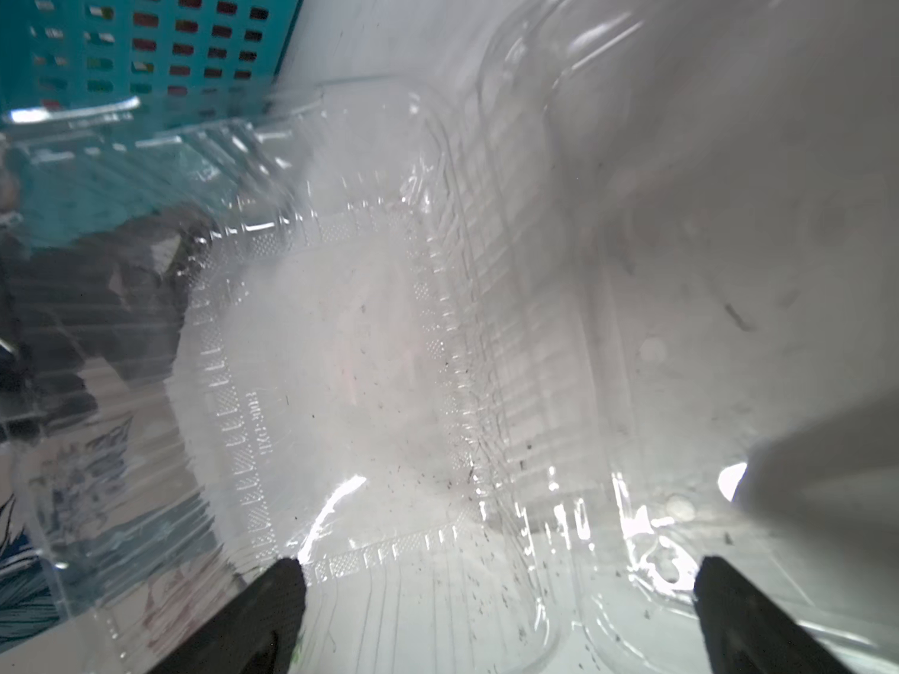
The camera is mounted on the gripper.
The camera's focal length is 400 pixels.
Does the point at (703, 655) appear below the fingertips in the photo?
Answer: yes
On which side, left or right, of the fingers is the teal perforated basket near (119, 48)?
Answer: left
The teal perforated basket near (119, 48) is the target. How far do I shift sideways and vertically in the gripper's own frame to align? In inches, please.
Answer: 6.4 inches left, then 4.7 inches up
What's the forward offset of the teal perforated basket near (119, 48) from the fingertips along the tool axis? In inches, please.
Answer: around 5.5 inches
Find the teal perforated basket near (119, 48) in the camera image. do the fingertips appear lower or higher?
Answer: lower
